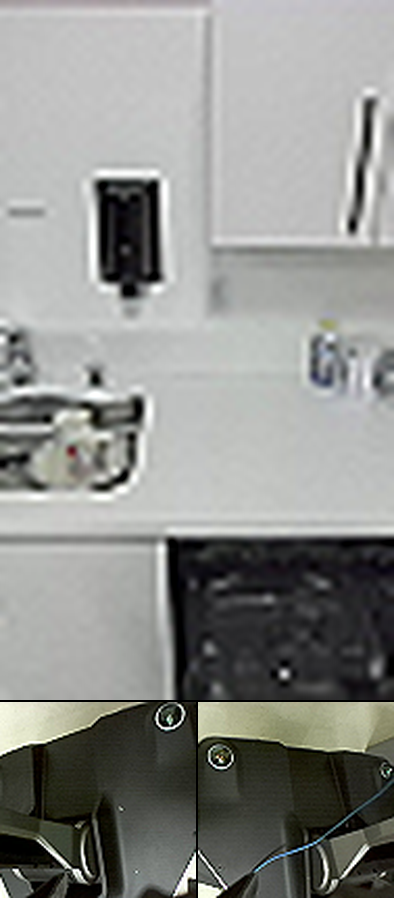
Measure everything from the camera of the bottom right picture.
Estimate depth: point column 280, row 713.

82.3 centimeters.

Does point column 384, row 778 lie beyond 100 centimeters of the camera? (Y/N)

N.

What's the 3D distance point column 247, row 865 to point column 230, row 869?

3.4 centimeters.

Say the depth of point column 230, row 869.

38.3 centimeters.

